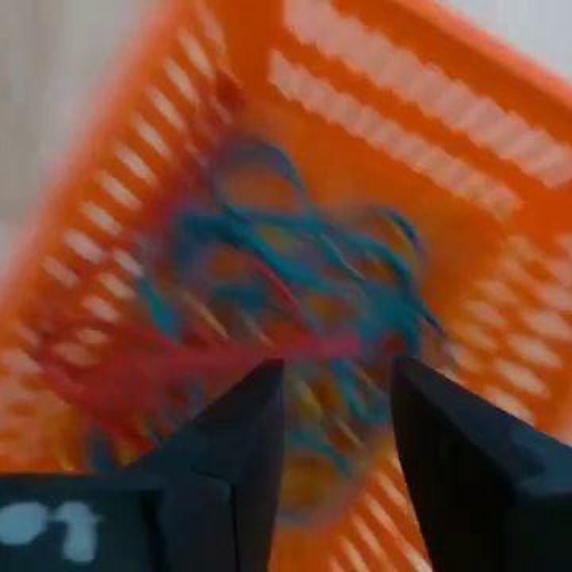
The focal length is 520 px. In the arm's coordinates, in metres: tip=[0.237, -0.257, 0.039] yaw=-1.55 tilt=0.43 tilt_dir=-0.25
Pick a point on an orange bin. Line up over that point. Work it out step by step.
Orange bin: pixel (425, 124)
Where the gripper would land: (315, 367)
Error right in the image ≈ 0.023 m
Error up in the image ≈ 0.062 m
Image right, in the arm's axes = (cos(yaw), sin(yaw)) = (cos(-1.55), sin(-1.55)) = (0.021, -1.000)
Image up, in the arm's axes = (-sin(yaw), cos(yaw)) = (1.000, 0.021)
Move = error right × image right + error up × image up = 0.023 × (0.021, -1.000) + 0.062 × (1.000, 0.021) = (0.062, -0.022) m
Goal = tip + move = (0.237, -0.257) + (0.062, -0.022) = (0.299, -0.279) m
Distance to move = √(0.062² + (-0.022)²) = 0.066 m
Lined up to begin with (within 0.02 m)? 0.066 ≥ 0.02, so no
